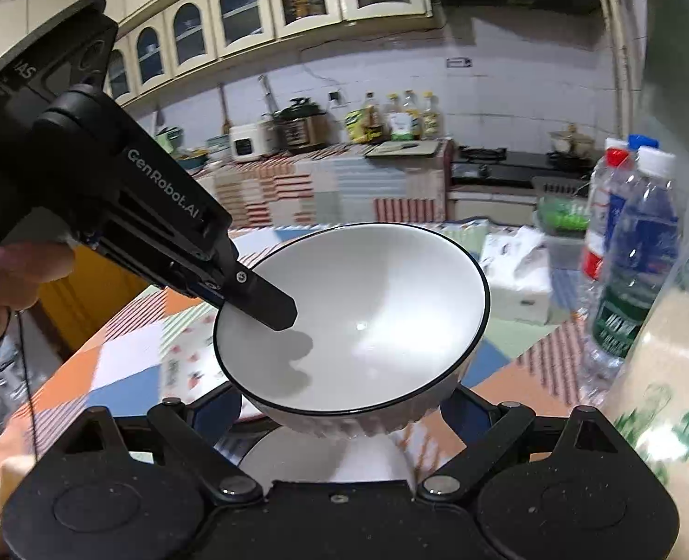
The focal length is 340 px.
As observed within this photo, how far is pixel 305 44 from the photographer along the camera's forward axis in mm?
1483

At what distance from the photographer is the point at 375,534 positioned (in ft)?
0.142

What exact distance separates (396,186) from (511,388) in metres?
1.175

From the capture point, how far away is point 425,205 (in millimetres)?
1363

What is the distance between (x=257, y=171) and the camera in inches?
60.19

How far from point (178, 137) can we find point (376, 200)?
1526 millimetres

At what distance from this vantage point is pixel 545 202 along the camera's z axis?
427 millimetres

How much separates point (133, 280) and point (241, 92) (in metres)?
1.494

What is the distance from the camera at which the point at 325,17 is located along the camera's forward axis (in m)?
1.196

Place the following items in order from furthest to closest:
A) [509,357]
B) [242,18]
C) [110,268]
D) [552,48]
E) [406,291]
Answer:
1. [242,18]
2. [552,48]
3. [110,268]
4. [509,357]
5. [406,291]

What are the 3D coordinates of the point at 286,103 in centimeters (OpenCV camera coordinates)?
(-32.0, -99.6, 174.0)

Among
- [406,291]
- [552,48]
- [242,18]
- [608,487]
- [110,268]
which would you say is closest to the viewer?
[608,487]

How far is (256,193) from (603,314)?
1.568 meters

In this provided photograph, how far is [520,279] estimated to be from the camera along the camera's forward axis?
35.9 cm

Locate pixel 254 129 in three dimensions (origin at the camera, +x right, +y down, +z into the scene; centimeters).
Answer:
(-45.4, -78.0, 161.5)

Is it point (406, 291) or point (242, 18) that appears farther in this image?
point (242, 18)

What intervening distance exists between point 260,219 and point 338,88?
80.5cm

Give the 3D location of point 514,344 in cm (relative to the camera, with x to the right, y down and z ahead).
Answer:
(18.6, 6.8, 33.9)

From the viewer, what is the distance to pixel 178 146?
6.733 ft

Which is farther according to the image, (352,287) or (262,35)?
(262,35)

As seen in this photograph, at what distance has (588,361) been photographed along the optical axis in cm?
25.2

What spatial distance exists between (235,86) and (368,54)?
81.3cm

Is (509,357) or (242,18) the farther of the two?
(242,18)
